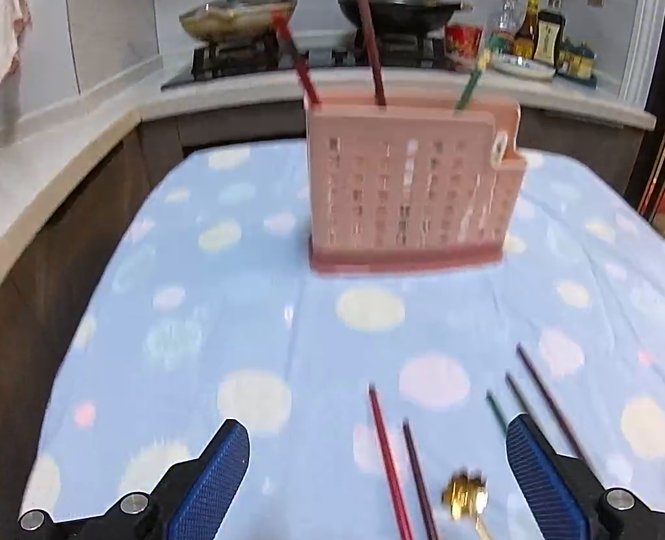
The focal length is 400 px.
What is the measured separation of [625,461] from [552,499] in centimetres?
20.3

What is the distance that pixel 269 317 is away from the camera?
1.013ft

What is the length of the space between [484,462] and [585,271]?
251 millimetres

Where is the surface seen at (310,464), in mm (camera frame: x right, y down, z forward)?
(-15, 113, 214)

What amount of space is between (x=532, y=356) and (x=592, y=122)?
2.939ft

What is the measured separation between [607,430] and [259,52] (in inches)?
44.17

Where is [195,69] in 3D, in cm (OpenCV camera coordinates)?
(-36.6, -52.5, 90.2)

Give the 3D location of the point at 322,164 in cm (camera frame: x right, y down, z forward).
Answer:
(-0.8, -7.8, 28.8)

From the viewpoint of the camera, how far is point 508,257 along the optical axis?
14.48 inches

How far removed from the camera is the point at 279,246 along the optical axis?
0.38 meters

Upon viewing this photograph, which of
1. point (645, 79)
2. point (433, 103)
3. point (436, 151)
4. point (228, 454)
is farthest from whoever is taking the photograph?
point (645, 79)

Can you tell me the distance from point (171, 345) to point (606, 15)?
4.804ft

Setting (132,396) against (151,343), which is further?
(151,343)

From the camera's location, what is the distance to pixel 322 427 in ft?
0.77

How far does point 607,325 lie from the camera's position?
29.1cm

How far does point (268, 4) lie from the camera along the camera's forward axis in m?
0.84

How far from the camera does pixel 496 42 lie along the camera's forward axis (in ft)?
3.54

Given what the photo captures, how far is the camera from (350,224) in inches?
12.64

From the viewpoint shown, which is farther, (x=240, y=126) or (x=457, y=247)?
(x=240, y=126)

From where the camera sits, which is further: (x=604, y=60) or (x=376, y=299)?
(x=604, y=60)

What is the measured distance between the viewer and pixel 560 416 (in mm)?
226

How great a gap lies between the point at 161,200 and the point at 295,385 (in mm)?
337

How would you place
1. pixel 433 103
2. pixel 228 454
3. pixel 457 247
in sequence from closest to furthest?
pixel 228 454
pixel 433 103
pixel 457 247
